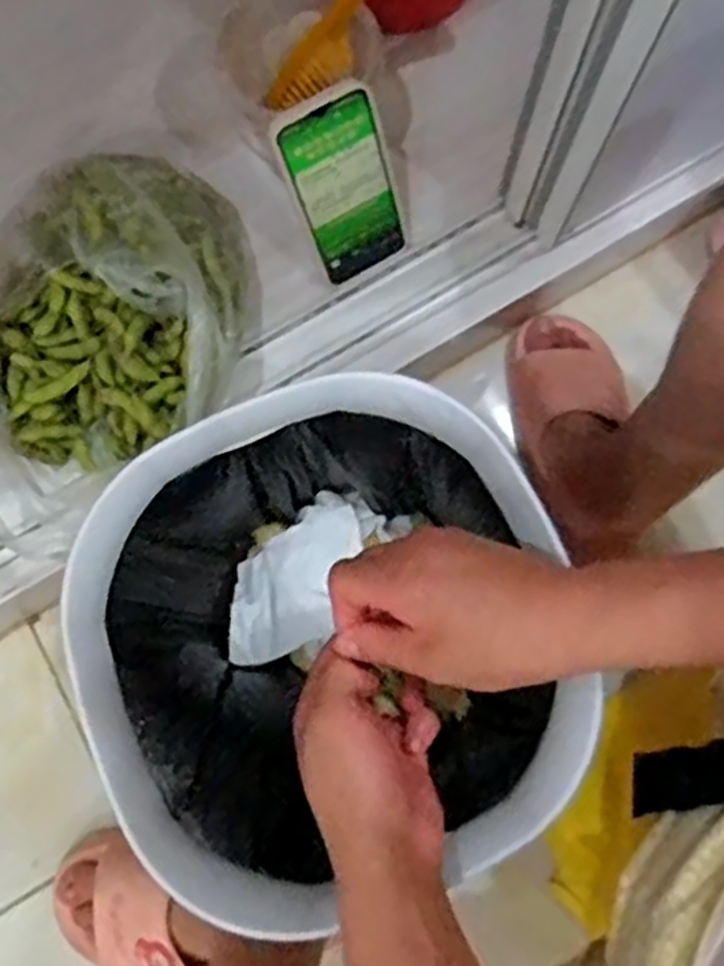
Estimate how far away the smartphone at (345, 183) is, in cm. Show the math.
Opposite edges: (311, 97), (380, 263)
True size across the view ≈ 13.6 cm
Apparent size = √((380 − 311)² + (263 − 97)²) = 180 px
Focal length ≈ 830 px
Distance from the camera = focal length × true size / apparent size = 830 × 13.6 / 180 = 62.7 cm
